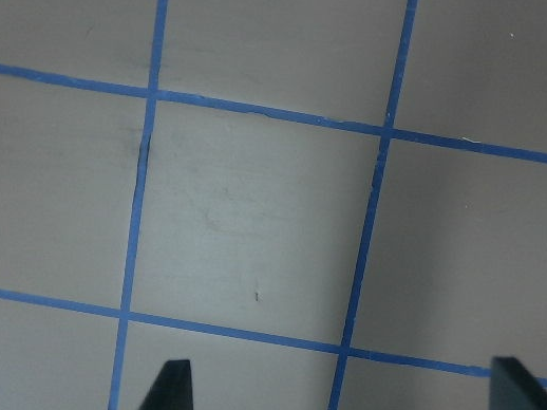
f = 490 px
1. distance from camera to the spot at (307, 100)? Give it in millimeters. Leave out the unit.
487
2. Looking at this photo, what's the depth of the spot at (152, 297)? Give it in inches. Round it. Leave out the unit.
21
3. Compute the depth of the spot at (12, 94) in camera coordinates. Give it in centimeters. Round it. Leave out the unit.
51
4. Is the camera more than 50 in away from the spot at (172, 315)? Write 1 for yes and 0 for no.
0
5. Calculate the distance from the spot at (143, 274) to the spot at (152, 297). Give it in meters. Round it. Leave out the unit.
0.03
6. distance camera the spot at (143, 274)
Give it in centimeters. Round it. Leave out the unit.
53
